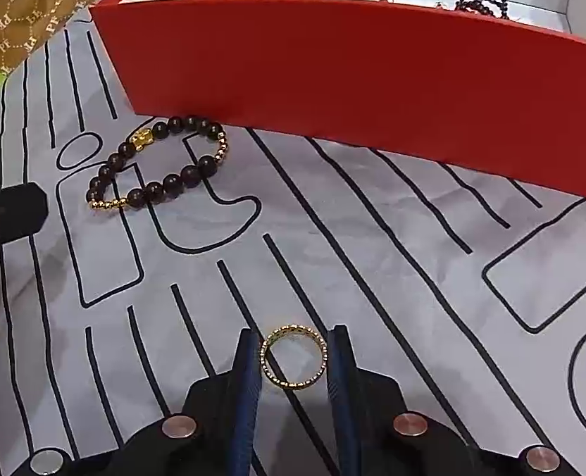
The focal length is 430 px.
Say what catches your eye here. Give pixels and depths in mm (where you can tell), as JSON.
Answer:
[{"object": "gold ring", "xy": [293, 356]}, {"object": "striped sheet", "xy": [433, 291], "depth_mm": 135}]

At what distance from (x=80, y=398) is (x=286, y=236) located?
0.093 metres

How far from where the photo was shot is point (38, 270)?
6.43 inches

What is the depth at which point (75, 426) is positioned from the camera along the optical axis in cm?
12.4

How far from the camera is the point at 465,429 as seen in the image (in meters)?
0.109

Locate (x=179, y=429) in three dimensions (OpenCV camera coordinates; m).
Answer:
(-0.022, 0.037, 0.076)

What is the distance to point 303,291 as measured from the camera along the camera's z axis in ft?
0.468

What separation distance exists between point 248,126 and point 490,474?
166 millimetres

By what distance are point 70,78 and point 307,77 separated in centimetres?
18.6

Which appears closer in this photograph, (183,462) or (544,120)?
(183,462)

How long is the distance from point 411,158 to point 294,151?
48 millimetres

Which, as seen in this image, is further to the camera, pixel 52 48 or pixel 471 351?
pixel 52 48

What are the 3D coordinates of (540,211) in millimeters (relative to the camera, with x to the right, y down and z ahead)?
(92, -10, 144)

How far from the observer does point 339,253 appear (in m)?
0.149

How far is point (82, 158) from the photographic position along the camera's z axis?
0.198m

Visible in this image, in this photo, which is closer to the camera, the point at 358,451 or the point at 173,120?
the point at 358,451

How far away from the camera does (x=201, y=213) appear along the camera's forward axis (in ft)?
0.550

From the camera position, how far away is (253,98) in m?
0.176
